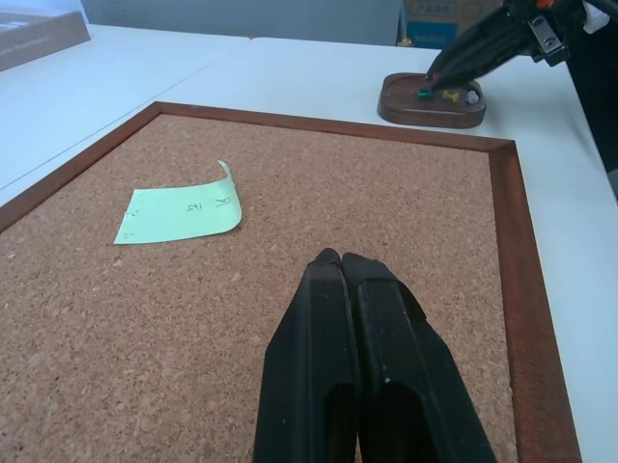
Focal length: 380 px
The note at (183, 207) lies at roughly 21.9 centimeters from the camera.
The depth of pixel (403, 317) is 6.6 centimeters.
Straight-line distance, pixel (601, 25) to the note at (183, 207): 30.2 centimeters.
Seen from the camera, pixel (326, 165) lies at a depth of 25.0 centimeters.
